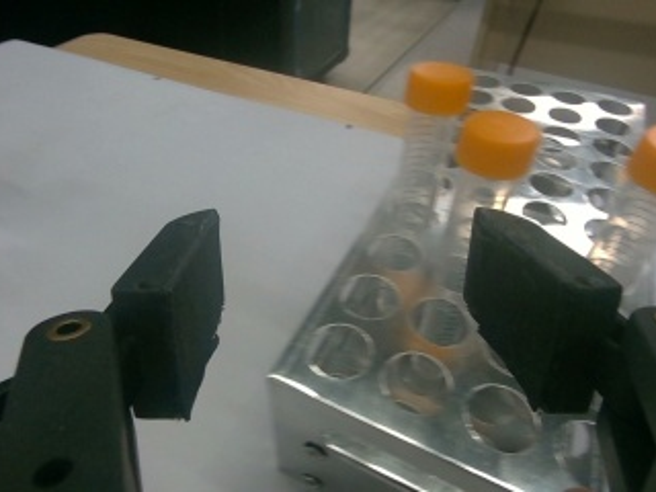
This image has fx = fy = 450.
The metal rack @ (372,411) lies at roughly 12.0 centimeters from the camera.
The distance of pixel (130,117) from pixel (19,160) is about 9.0 centimeters.
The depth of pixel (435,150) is 15.3 centimeters.
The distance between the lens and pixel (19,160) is 31.6 centimeters.
